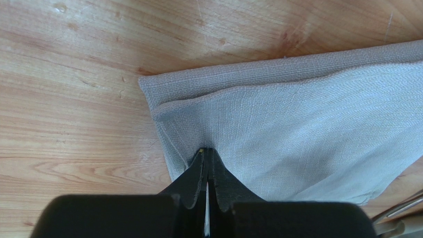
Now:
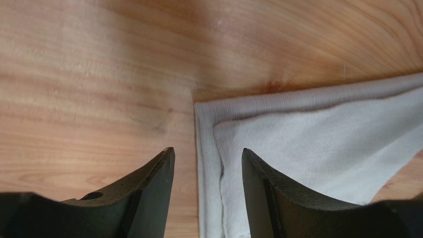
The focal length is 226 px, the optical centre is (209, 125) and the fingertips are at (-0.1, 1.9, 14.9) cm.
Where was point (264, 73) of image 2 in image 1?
[278, 19]
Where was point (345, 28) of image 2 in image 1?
out of view
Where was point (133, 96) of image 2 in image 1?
[80, 44]
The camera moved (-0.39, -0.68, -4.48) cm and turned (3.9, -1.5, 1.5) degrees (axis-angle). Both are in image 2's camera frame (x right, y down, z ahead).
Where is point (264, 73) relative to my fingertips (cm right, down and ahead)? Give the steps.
Same point in image 1: (278, 19)
Lens distortion: small
Without the rotation = (278, 19) rotated by (-3.9, 1.5, -1.5) degrees = (280, 35)
Parallax in y = 35 - 73 = -38 px
Pixels from centre = 35 - 125 = -90 px
Depth = (focal length · move down - pixels from centre · move ahead) / parallax = (226 · (-0.68) - (-90) · (-4.48)) / (-38) = (-153.68 - 403.2) / (-38) = -556.88 / (-38) = 14.7 cm
Right of the camera = (x - centre x) · depth / focal length = (264 - 209) · 14.7 / 226 = 3.6 cm
Down from the camera = (y - centre y) · depth / focal length = (73 - 125) · 14.7 / 226 = -3.4 cm
Offset = (right, down, depth) - fingertips = (3.6, -3.4, 14.7) - (-0.1, 1.9, 14.9) = (3.7, -5.3, -0.2) cm
Between the fingers? no
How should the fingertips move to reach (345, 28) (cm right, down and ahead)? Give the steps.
Same point in image 1: out of view, so can't triangulate
Estimated depth ≈ 13.3 cm
Right of the camera = (x - centre x) · depth / focal length = (345 - 209) · 13.3 / 226 = 8.0 cm
Down from the camera = (y - centre y) · depth / focal length = (28 - 125) · 13.3 / 226 = -5.7 cm
Offset = (right, down, depth) - fingertips = (8.0, -5.7, 13.3) - (-0.1, 1.9, 14.9) = (8.1, -7.6, -1.6) cm
Between the fingers? no
